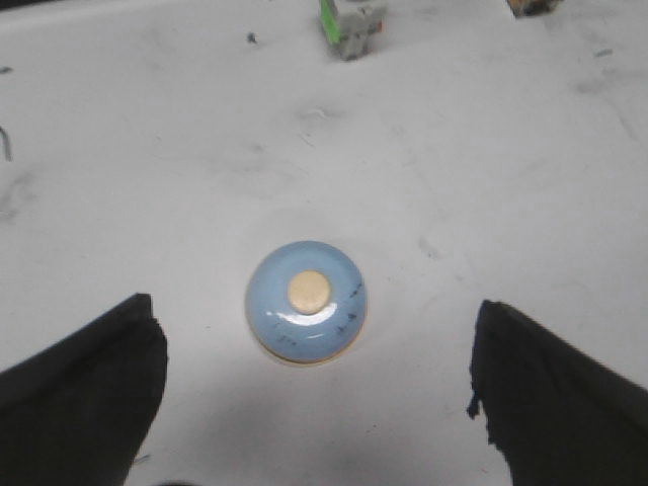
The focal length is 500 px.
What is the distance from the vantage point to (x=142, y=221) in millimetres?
270

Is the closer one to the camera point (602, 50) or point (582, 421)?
point (582, 421)

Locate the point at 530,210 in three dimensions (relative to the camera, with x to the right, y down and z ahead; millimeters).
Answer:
(119, -6, 291)

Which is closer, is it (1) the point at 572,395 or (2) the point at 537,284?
(1) the point at 572,395

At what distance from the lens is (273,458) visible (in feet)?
0.776

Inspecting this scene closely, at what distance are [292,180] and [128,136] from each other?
0.318 ft

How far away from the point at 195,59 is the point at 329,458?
23.7 cm

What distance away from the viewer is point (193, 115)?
0.962ft

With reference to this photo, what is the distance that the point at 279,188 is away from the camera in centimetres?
28.3

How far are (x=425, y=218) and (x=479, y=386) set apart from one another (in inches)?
7.01

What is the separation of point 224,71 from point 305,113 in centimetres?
5.7

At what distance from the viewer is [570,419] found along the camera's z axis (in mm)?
78

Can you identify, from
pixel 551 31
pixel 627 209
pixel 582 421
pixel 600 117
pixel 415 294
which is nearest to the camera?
pixel 582 421

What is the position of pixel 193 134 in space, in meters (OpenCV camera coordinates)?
(-0.076, -0.050, 0.289)

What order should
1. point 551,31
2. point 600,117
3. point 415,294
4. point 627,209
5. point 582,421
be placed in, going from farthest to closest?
1. point 551,31
2. point 600,117
3. point 627,209
4. point 415,294
5. point 582,421

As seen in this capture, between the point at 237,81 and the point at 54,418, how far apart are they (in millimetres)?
258

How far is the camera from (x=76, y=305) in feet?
0.826

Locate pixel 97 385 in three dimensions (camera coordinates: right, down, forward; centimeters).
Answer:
(-3.7, 2.7, 8.3)

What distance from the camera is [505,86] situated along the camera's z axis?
12.58 inches

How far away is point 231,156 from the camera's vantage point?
287mm

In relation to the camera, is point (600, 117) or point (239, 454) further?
point (600, 117)

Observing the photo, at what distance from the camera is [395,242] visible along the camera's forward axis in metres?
0.278

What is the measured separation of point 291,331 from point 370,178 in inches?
4.21
